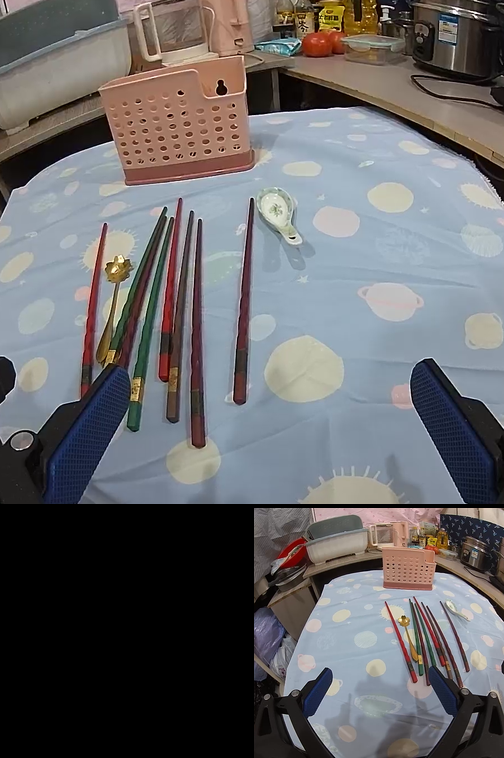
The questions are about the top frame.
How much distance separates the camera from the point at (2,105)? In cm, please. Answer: 60.7 centimeters, roughly.
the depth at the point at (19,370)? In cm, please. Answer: About 24.3 centimeters.
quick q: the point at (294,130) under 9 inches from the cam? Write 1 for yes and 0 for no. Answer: 0
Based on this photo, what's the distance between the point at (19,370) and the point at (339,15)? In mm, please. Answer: About 1194 millimeters, straight-line.
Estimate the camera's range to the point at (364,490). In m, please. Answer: Approximately 0.153 meters.
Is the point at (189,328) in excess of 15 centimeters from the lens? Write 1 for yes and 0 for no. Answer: 1
